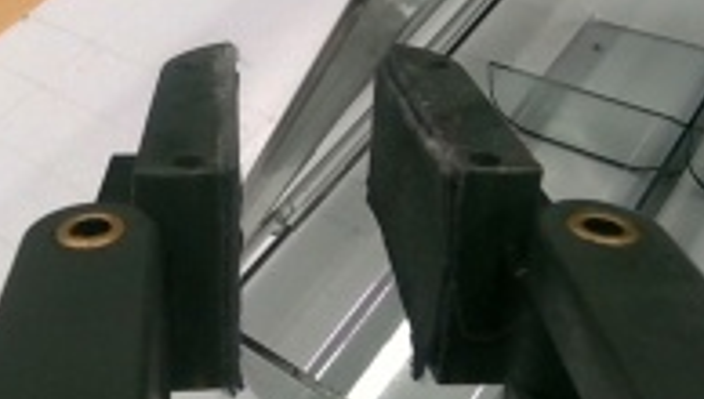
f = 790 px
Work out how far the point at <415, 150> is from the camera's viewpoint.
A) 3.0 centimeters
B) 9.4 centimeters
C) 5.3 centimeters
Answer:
B)
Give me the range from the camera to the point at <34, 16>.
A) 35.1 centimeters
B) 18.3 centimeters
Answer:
A)
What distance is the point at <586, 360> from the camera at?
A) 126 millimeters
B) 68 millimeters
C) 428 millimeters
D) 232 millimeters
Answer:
B)
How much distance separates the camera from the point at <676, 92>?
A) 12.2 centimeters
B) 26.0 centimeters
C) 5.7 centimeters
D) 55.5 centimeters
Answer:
B)
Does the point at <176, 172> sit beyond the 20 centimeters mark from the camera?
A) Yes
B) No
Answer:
B)
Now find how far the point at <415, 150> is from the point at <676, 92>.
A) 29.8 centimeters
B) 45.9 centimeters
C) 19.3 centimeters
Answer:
C)
